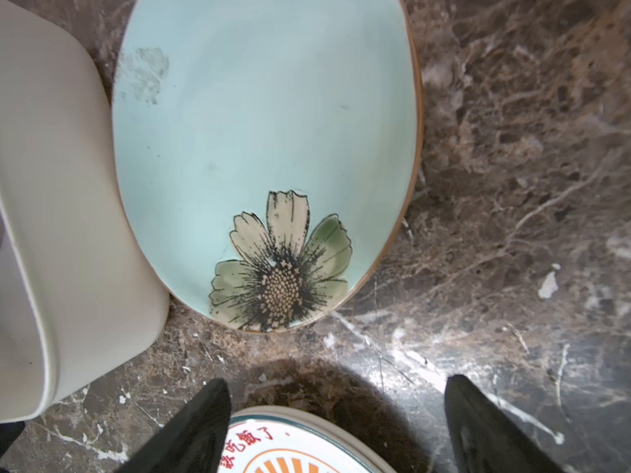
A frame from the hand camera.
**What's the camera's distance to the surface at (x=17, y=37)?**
Its depth is about 18 centimeters.

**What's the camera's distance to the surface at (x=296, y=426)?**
Its depth is about 15 centimeters.

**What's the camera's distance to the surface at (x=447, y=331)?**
Its depth is about 13 centimeters.

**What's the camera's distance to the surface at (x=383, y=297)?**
Its depth is about 14 centimeters.

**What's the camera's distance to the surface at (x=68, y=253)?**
Its depth is about 17 centimeters.

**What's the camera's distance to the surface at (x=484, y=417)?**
Its depth is about 7 centimeters.

